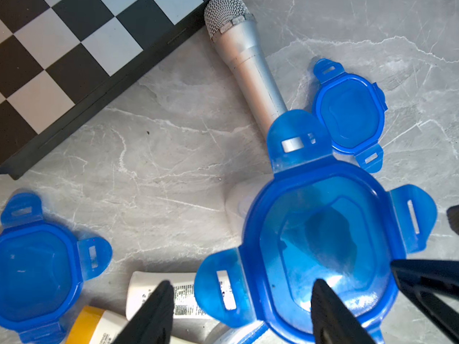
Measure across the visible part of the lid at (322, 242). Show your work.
True size ≈ 8.3 cm
Opposite edges: (277, 333), (360, 169)
Size in pixels = sqrt((360 - 277)^2 + (333 - 169)^2) = 184 px
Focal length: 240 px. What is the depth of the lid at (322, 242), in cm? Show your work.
Distance from the camera = focal length * true size / size in pixels = 240 * 8.3 / 184 = 10.8 cm
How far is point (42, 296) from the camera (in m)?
0.212
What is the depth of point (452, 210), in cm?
13.1
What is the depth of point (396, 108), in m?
0.302
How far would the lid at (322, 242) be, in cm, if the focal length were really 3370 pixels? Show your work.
Distance from the camera = focal length * true size / size in pixels = 3370 * 8.3 / 184 = 152.0 cm
